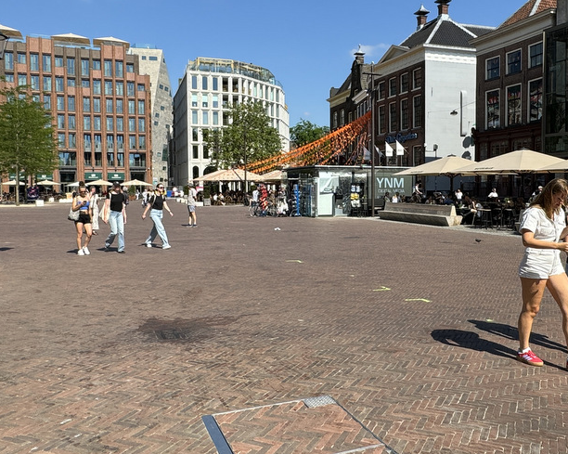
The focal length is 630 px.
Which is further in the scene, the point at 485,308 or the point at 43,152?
the point at 43,152

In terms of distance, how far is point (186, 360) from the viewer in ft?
18.4

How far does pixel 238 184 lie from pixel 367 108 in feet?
81.4

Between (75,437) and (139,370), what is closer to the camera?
(75,437)

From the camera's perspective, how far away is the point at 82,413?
426cm

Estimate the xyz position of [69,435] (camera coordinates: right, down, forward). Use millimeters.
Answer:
(-1362, 1325, 3872)

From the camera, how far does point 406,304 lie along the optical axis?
8332mm

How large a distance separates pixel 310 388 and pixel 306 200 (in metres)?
27.3

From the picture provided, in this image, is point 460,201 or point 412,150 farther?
point 412,150

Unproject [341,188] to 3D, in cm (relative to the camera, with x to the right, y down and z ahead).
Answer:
(284, -189, 3157)

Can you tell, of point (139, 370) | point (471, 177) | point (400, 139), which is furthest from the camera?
point (400, 139)

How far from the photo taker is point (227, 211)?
40595 millimetres

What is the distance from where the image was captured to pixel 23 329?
268 inches

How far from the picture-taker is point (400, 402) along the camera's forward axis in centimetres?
459

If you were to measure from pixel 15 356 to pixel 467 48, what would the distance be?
4468 centimetres

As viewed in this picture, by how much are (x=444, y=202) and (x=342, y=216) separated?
193 inches

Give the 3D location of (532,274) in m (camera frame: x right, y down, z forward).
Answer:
(2.11, 0.41, 5.43)

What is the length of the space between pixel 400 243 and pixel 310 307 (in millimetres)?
9455

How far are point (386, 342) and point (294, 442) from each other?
268 centimetres

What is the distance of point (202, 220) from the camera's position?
96.2ft

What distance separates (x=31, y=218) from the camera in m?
30.8

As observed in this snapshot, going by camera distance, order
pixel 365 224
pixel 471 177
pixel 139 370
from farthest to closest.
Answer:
pixel 471 177 > pixel 365 224 > pixel 139 370

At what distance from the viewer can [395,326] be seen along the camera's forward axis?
7084 mm
